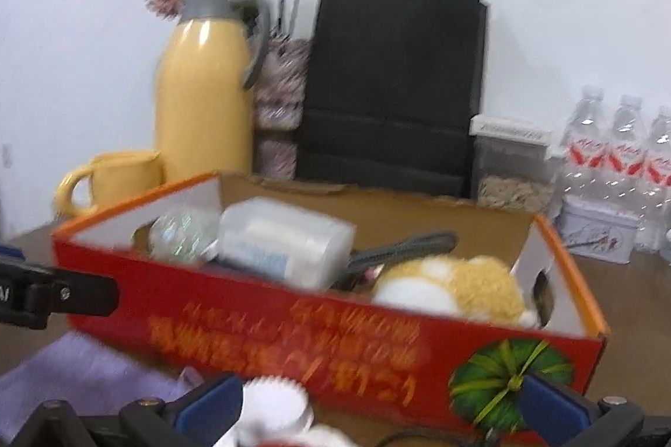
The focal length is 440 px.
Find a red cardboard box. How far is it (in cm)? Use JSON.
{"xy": [359, 356], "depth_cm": 20.1}
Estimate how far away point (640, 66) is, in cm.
52.7
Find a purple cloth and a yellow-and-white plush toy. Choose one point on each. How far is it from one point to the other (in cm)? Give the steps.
Purple cloth: at (74, 369), depth ≈ 21.0 cm
Yellow-and-white plush toy: at (479, 287), depth ≈ 27.3 cm
Gap across the image ≈ 25.2 cm
Depth gap = 27.3 - 21.0 = 6.3 cm
Total distance = √(gap across the image² + depth gap²) = √(25.2² + 6.3²) = 26.0 cm
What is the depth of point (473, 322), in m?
0.185
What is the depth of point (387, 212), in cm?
40.6
